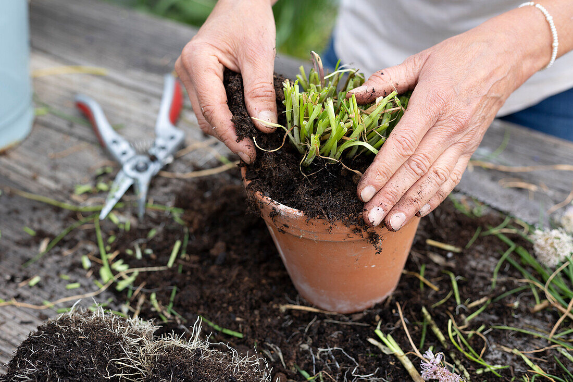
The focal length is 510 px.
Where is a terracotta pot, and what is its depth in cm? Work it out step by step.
Position in the image: (336, 257)
Edges: (243, 180), (397, 281)
Span in the image = sqrt((397 - 243)^2 + (281 - 180)^2) = 184 px
True span ≈ 14.2 cm
Depth = focal length * true span / span in the image = 510 * 14.2 / 184 = 39.4 cm
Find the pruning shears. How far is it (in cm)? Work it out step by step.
Position in the image: (127, 151)
Edges: (102, 219), (168, 74)
Span in the image = sqrt((168 - 102)^2 + (219 - 74)^2) = 159 px
True span ≈ 17.4 cm
Depth = focal length * true span / span in the image = 510 * 17.4 / 159 = 55.8 cm
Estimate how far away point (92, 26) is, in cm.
75.0
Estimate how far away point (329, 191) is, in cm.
36.0
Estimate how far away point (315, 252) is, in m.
0.379
